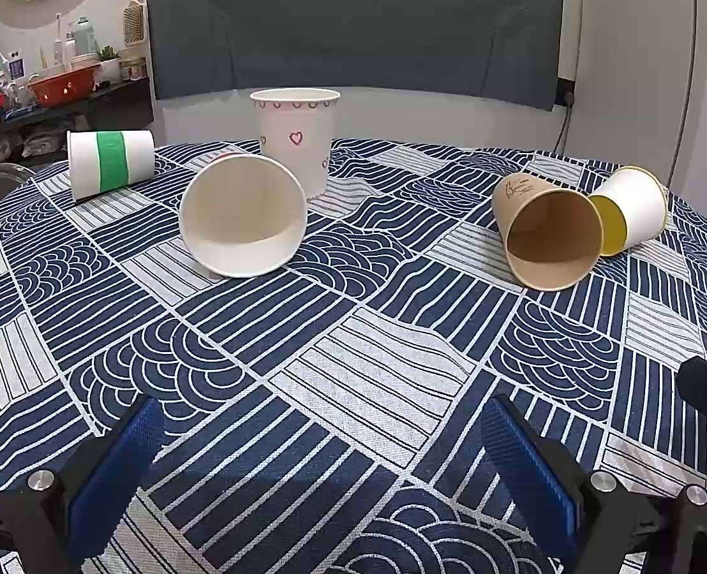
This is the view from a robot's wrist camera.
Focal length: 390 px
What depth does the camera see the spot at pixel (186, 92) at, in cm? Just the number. 89.0
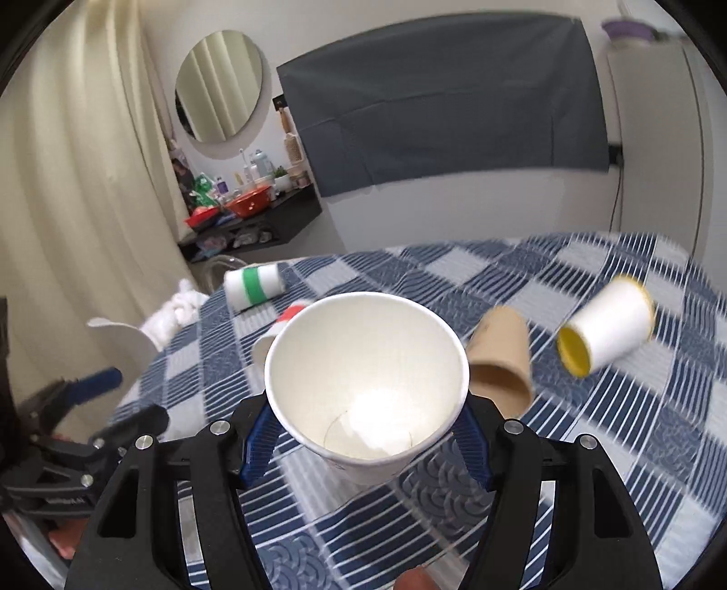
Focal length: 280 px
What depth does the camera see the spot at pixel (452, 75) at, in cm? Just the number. 63.5
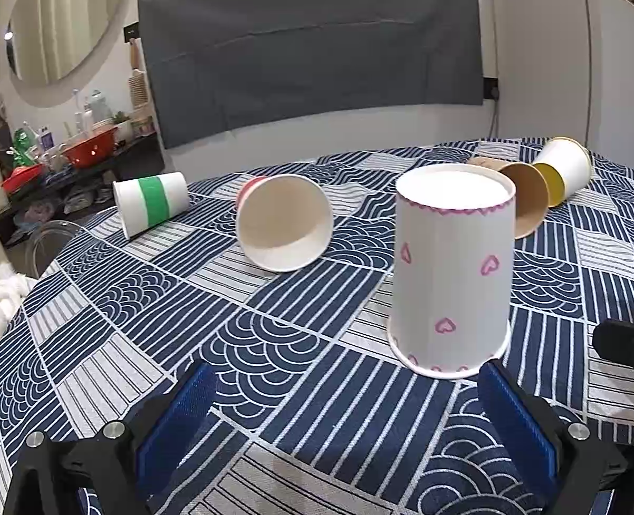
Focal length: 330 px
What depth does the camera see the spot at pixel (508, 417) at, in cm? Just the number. 7.7
